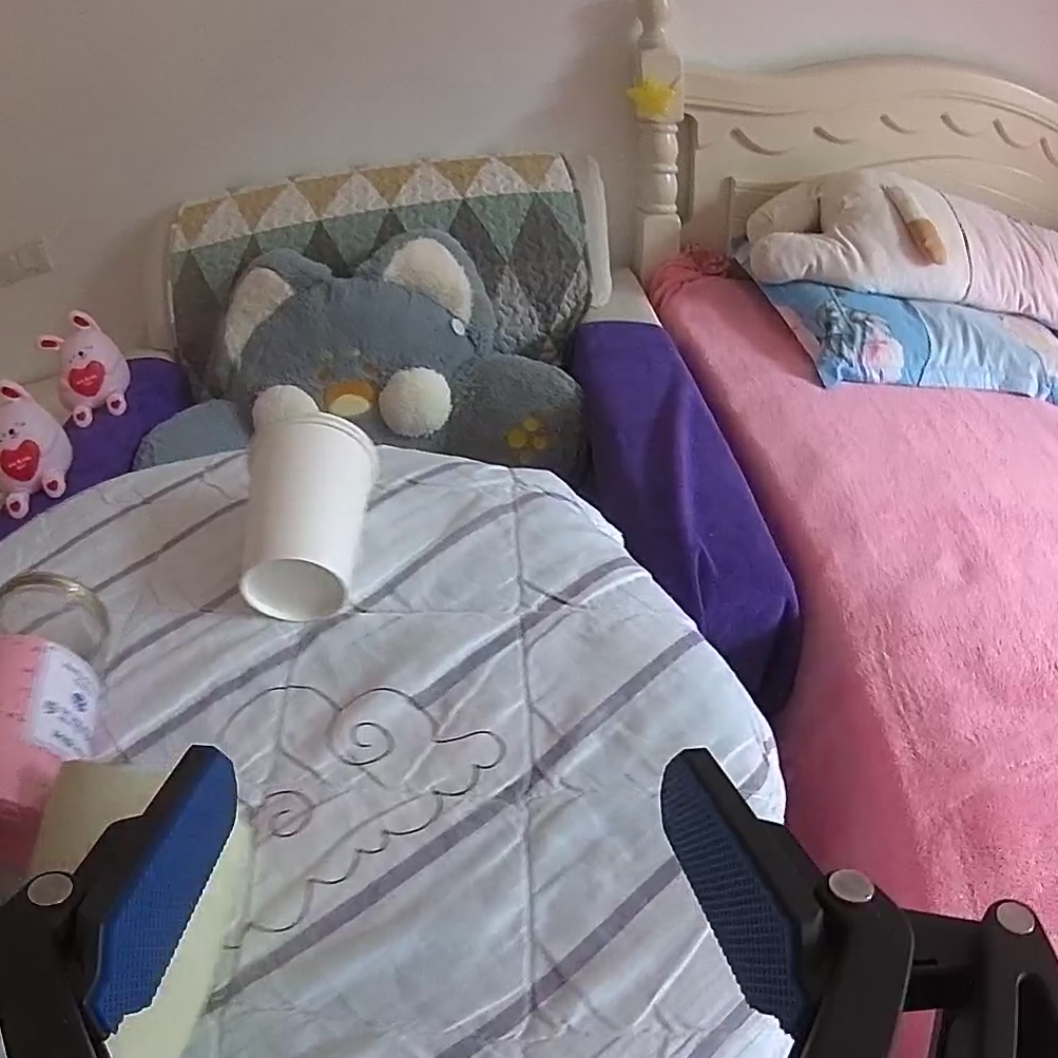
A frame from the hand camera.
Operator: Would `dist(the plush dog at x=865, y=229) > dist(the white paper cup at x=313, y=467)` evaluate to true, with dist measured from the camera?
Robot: yes
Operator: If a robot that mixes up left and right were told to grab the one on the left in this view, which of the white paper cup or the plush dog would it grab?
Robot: the plush dog
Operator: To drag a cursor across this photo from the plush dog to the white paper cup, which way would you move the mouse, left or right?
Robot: left
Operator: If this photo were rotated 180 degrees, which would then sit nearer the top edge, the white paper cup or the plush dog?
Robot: the white paper cup
